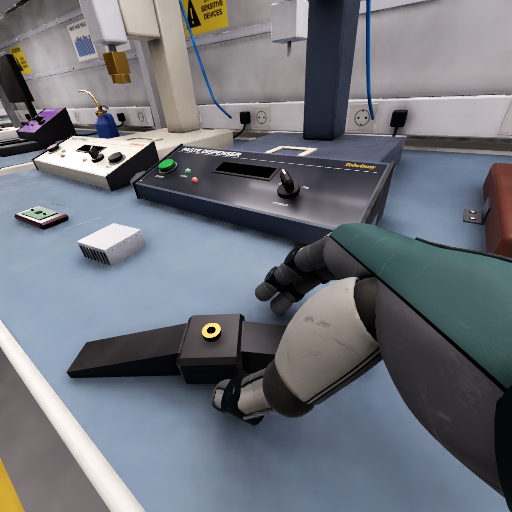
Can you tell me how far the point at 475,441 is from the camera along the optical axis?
0.05 meters

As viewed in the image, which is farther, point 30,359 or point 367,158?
point 367,158

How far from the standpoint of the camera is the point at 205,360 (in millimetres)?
151

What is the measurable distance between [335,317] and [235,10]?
100.3 centimetres

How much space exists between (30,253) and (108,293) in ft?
0.54

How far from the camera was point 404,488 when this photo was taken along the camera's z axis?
0.12m

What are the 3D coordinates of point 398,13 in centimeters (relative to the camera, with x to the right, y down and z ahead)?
(31.5, -53.6, 56.1)

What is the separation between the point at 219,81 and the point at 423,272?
1043 mm

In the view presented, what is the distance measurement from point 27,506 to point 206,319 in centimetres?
114.4

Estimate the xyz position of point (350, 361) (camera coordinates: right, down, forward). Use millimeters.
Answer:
(29, 33, 79)

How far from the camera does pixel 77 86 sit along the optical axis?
1.40 m

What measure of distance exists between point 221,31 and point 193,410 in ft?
3.39

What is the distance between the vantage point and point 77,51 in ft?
4.10

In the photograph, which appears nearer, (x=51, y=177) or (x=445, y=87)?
(x=445, y=87)

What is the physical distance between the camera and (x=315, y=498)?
0.381ft

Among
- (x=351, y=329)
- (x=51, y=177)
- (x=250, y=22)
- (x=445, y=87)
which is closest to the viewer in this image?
(x=351, y=329)

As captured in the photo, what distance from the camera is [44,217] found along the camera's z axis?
0.38 metres

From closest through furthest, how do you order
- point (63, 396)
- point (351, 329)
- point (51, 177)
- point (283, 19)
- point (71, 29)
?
1. point (351, 329)
2. point (63, 396)
3. point (283, 19)
4. point (51, 177)
5. point (71, 29)

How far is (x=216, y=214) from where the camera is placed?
0.35 meters

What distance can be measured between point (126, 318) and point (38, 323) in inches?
3.02

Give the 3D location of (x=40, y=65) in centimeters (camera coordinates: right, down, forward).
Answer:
(-128.0, -113.1, 150.8)

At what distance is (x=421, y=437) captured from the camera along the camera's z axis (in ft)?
0.44

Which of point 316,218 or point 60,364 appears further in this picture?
point 316,218
